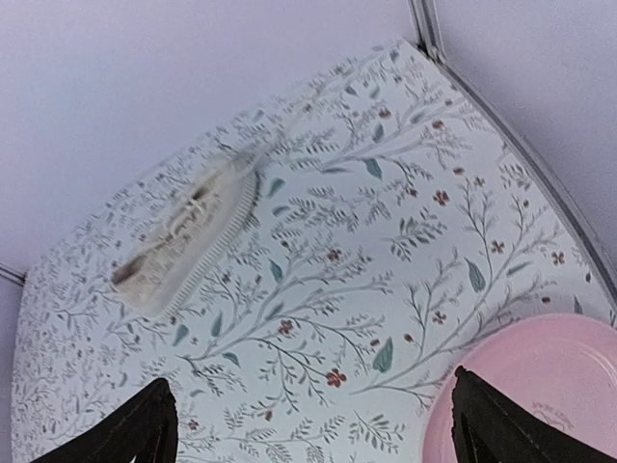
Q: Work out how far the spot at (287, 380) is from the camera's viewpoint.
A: Looks like 11.8in.
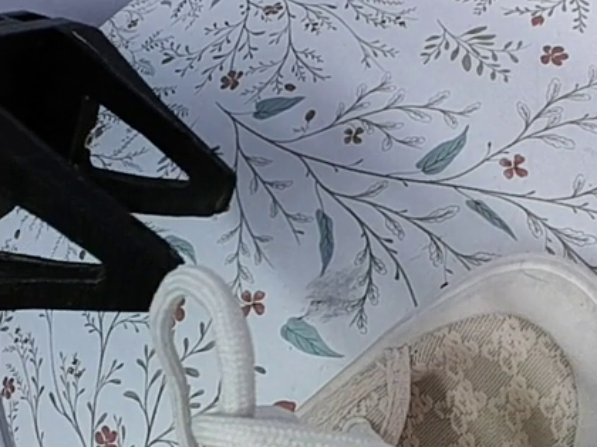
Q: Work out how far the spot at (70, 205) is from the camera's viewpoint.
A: Looks like 3.6in.
